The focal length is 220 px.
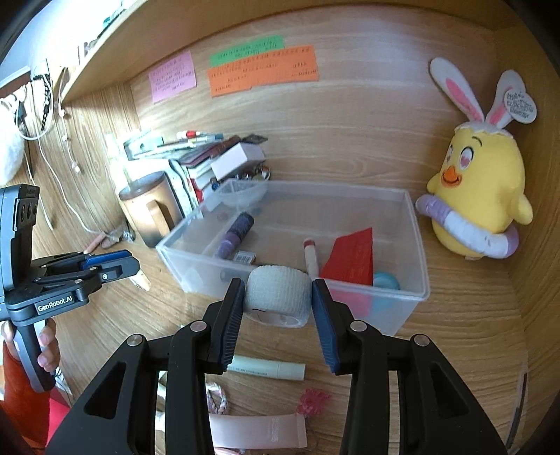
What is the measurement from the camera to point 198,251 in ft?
0.88

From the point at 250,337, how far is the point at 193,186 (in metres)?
0.28

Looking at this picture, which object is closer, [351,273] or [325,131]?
[351,273]

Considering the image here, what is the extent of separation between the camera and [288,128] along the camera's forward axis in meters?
0.35

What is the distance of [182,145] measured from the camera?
0.33 metres

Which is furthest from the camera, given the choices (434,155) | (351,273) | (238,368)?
(434,155)

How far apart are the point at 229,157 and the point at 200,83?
0.19 meters

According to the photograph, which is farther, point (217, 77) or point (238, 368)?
point (217, 77)

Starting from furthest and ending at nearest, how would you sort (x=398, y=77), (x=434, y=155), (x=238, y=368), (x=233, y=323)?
(x=434, y=155) → (x=398, y=77) → (x=238, y=368) → (x=233, y=323)

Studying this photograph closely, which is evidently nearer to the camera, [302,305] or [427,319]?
[302,305]

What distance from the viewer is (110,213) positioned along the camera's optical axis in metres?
0.42

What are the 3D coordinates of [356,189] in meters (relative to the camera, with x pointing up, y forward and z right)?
(0.053, 0.254, 0.100)

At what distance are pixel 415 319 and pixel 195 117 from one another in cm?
50.7

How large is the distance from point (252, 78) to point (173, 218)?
10.90 inches

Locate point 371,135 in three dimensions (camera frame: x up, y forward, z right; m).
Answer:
(0.154, 0.299, 0.153)

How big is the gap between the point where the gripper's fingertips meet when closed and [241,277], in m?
0.06

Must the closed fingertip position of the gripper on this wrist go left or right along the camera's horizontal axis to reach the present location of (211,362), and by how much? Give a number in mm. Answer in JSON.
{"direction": "left", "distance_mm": 23}

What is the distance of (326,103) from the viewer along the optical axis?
294mm

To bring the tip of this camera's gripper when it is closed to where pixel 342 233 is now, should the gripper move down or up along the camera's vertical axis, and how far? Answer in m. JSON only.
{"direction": "up", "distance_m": 0.034}

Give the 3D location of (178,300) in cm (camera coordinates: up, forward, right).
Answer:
(-8.7, 24.5, -12.4)

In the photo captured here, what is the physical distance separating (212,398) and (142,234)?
0.28 metres

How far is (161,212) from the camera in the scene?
0.910 feet

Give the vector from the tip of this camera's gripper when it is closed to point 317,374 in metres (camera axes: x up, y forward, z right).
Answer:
(-0.087, 0.027, 0.034)

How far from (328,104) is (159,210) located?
30.3cm

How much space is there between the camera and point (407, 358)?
0.06 m

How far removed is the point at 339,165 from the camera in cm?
35.3

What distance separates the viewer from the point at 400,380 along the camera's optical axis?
0.06m
